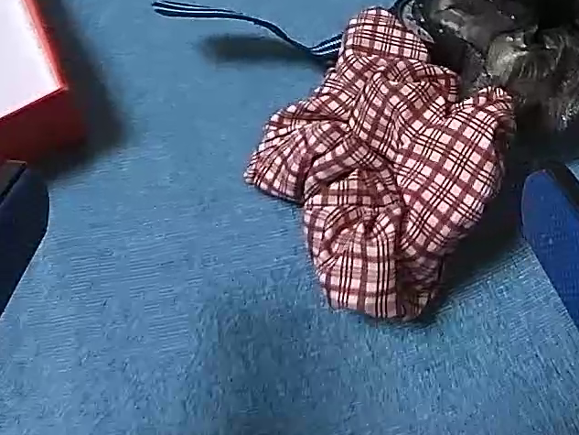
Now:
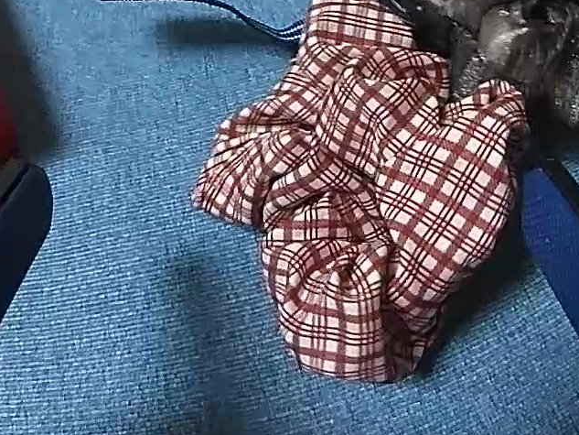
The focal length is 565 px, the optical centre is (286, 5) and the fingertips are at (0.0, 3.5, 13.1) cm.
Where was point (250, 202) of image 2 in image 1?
[294, 177]
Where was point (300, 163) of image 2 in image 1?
[336, 145]
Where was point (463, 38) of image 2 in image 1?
[474, 57]
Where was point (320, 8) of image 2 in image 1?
[355, 27]
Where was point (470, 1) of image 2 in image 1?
[482, 27]
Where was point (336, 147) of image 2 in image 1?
[364, 136]
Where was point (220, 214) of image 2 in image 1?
[268, 188]
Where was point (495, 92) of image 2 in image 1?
[491, 95]
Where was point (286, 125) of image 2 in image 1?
[325, 119]
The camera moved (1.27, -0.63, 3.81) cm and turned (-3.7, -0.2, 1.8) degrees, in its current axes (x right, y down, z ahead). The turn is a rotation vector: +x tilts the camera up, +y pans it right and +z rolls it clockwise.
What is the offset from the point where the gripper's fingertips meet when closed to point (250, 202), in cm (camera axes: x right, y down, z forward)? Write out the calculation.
Match in image 1: (294, 177)
Lens distortion: small
Corrected for the turn = (294, 177) rotated by (3.7, 0.2, -1.8) degrees = (301, 138)
Shift in y = 138 − 202 = -64 px
Pixels from centre = 138 − 5 = 133 px
Depth = (focal length × move down − pixels from centre × move ahead) / shift = (565 × (-0.63) − 133 × 3.81) / (-64) = (-355.95 − 506.73) / (-64) = -862.68 / (-64) = 13.5 cm
Right of the camera ≈ -0.9 cm
Down from the camera ≈ 4.9 cm
From the fingertips = (right, down, depth) − fingertips = (-0.9, 4.9, 13.5) − (0.0, 3.5, 13.1) = (-0.9, 1.4, 0.4) cm
Would closing now pinch that exact spot? maybe
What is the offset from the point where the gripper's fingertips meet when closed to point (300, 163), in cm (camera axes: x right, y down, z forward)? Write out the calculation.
Match in image 1: (336, 145)
Lens distortion: small
Corrected for the turn = (336, 145) rotated by (3.7, 0.2, -1.8) degrees = (341, 105)
Shift in y = 105 − 163 = -58 px
Pixels from centre = 105 − 5 = 100 px
Depth = (focal length × move down − pixels from centre × move ahead) / shift = (565 × (-0.63) − 100 × 3.81) / (-58) = (-355.95 − 381) / (-58) = -736.95 / (-58) = 12.7 cm
Right of the camera = (x − centre x) × depth / focal length = (300 − 286) × 12.7 / 565 = 0.3 cm
Down from the camera = (y − centre y) × depth / focal length = (163 − 5) × 12.7 / 565 = 3.6 cm
From the fingertips = (right, down, depth) − fingertips = (0.3, 3.6, 12.7) − (0.0, 3.5, 13.1) = (0.3, 0.1, -0.4) cm
Would closing now pinch that exact spot? yes
